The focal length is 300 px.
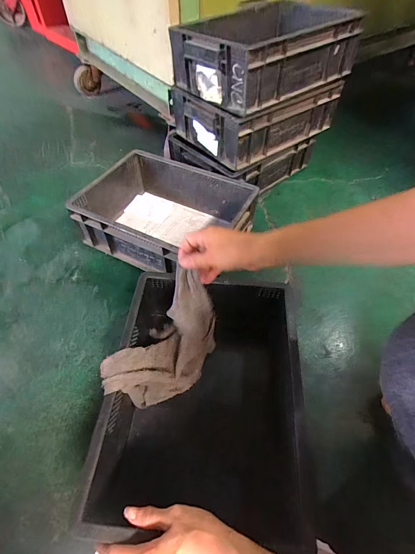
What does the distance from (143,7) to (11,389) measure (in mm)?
802

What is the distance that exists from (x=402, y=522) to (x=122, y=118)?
1284 mm

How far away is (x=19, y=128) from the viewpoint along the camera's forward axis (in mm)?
1070

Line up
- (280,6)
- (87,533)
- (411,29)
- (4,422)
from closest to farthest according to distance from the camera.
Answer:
1. (87,533)
2. (4,422)
3. (280,6)
4. (411,29)

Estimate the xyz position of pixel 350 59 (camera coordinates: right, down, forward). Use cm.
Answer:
(32.5, -49.3, 69.1)

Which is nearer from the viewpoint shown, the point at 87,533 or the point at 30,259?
the point at 87,533

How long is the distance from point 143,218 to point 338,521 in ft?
2.23

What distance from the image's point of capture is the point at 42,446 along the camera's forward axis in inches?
17.90

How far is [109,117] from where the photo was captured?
3.558 feet

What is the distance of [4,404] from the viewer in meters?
0.49

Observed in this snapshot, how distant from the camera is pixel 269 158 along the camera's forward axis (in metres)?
0.73

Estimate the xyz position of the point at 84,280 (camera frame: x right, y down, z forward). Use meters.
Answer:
(-0.260, 0.007, 0.647)

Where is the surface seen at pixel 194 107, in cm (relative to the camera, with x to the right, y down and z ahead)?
(-2.8, -37.0, 66.6)

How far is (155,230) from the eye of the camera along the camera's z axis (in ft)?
2.36

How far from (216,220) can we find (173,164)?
0.549ft

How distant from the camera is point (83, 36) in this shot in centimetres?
99.6

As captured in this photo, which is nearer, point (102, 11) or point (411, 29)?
point (102, 11)

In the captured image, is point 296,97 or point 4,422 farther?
point 296,97

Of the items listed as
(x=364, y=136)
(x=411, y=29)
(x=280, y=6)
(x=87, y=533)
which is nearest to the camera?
(x=87, y=533)

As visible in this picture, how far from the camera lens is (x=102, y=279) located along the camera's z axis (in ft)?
2.12

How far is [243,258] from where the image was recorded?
1.160 ft

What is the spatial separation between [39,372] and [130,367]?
223mm

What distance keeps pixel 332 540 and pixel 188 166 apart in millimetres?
704
